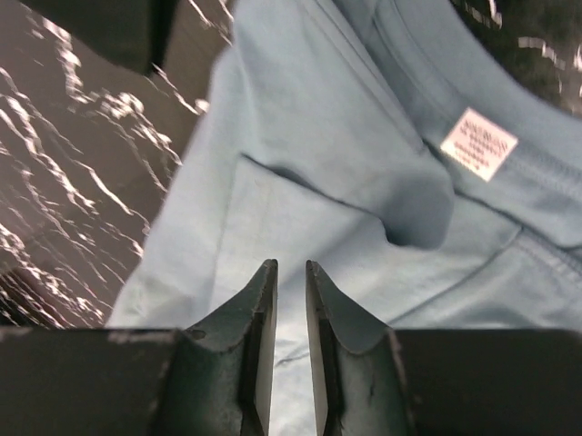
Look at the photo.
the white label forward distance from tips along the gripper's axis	40 mm
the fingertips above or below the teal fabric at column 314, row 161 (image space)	below
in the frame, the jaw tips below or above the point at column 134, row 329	above
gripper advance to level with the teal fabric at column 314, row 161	68 mm
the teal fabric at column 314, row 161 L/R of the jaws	right
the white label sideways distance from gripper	right: 79 mm
